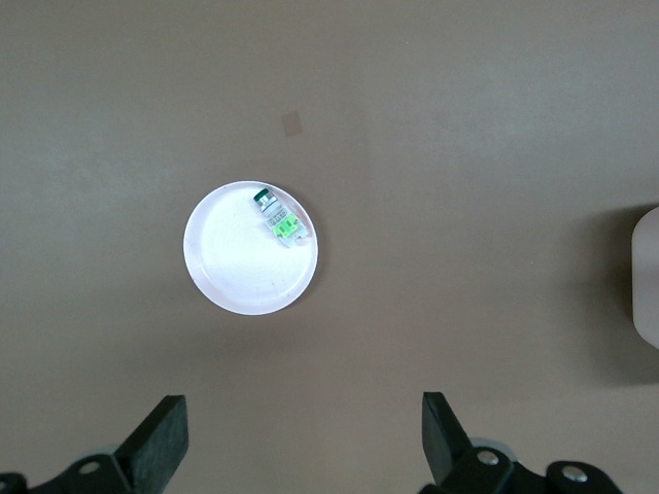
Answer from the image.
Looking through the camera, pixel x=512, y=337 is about 22 inches away.
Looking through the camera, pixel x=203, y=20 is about 20 inches away.
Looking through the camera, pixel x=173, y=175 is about 22 inches away.
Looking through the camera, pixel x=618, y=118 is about 20 inches away.
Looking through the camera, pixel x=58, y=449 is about 25 inches away.
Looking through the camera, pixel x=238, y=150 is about 21 inches away.
